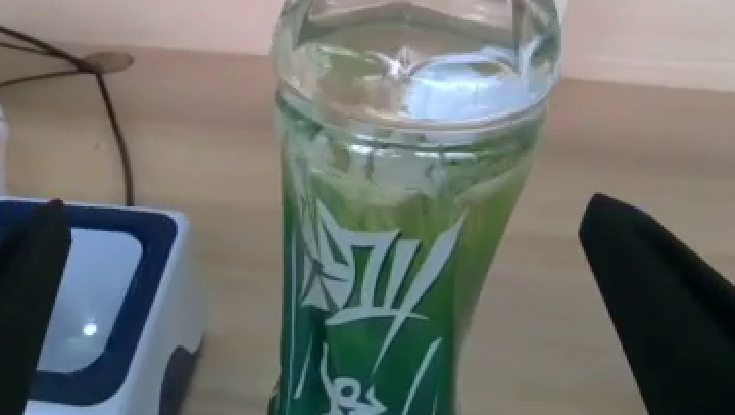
Say the depth of the spot at pixel 135,315. Report lengths in centimeters. Just the number.
22.4
Say the depth of the spot at pixel 299,170. Report lengths in centimeters. Just the number.
15.6
Say the depth of the spot at pixel 207,88. Report lengths in centimeters. Just the number.
52.6
Say the depth of the spot at pixel 94,119. Report lengths in centimeters. Just the number.
47.4
